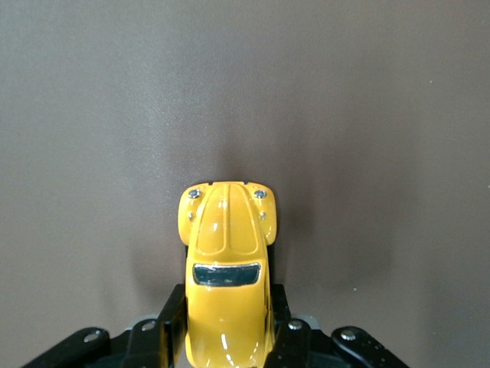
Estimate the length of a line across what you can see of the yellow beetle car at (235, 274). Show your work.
True size ≈ 3.7 cm
Opposite edges: (186, 274), (269, 274)
Size in the image = 269 − 186 = 83 px
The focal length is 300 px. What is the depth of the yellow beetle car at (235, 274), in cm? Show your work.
Depth = focal length × true size ÷ size in the image = 300 × 3.7 ÷ 83 = 13.4 cm
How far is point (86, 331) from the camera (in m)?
0.109
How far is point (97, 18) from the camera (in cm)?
13.9
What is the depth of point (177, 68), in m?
0.144
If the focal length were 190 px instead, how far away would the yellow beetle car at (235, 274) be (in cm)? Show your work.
Depth = focal length × true size ÷ size in the image = 190 × 3.7 ÷ 83 = 8.5 cm
